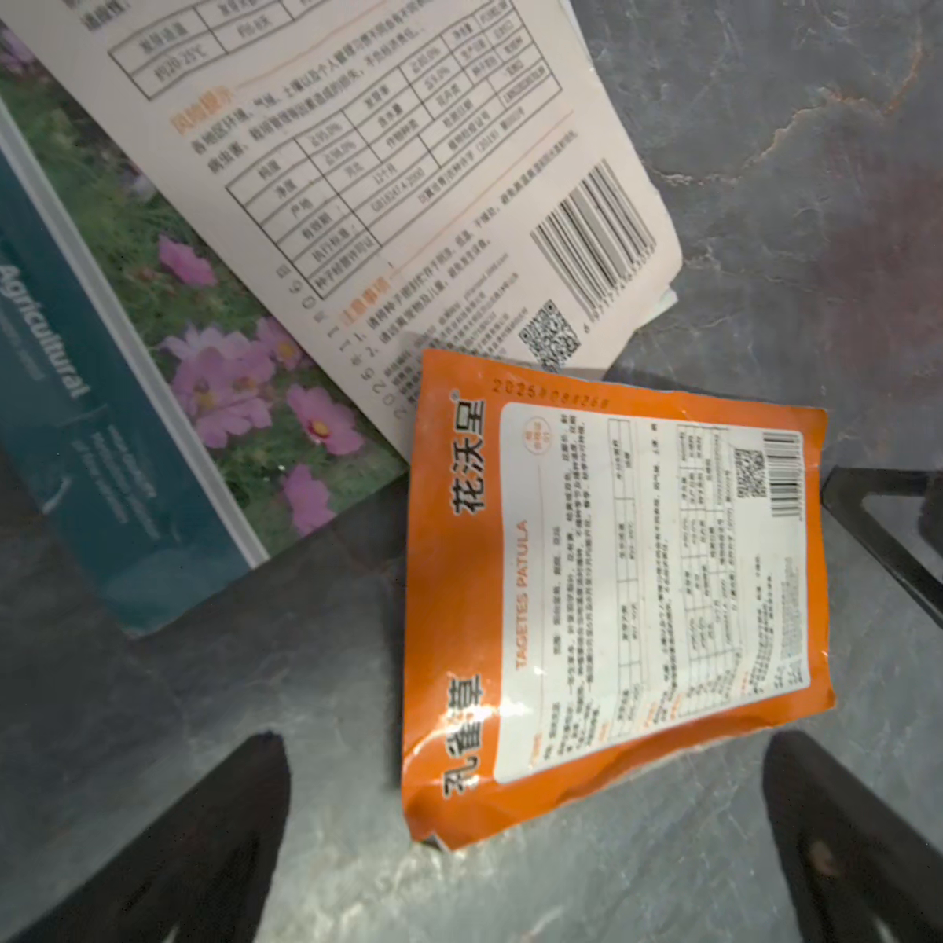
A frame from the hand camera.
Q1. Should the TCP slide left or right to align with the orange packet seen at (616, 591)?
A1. right

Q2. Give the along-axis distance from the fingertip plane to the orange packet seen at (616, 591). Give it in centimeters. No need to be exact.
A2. 6

